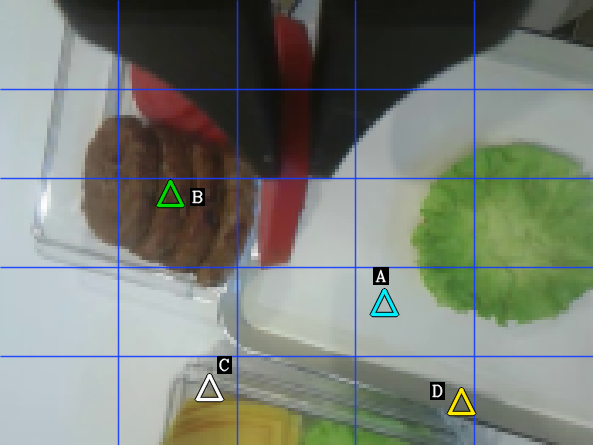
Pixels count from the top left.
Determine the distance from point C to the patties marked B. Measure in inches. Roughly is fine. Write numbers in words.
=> five inches
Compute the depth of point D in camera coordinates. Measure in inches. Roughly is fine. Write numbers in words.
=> thirteen inches
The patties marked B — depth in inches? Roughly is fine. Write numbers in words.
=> eleven inches
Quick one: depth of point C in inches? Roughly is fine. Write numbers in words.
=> twelve inches
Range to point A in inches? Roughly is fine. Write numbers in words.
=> thirteen inches
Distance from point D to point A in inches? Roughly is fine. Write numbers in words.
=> three inches
